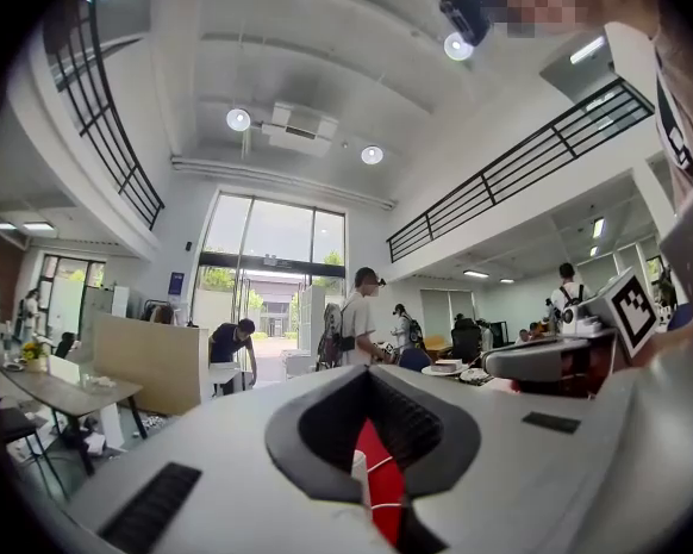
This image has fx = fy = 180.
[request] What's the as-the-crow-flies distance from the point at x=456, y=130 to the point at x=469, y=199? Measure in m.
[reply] Approximately 1.74m.
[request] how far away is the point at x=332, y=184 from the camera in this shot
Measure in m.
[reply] Roughly 4.14m.
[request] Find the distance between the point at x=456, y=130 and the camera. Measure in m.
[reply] It's roughly 2.76m from the lens.
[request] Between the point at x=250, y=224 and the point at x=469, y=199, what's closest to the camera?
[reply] The point at x=469, y=199 is closer to the camera.
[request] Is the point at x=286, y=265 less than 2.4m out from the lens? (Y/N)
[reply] N.
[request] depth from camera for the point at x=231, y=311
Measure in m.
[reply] 3.15m from the camera.
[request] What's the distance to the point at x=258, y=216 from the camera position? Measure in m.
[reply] 3.78m from the camera.
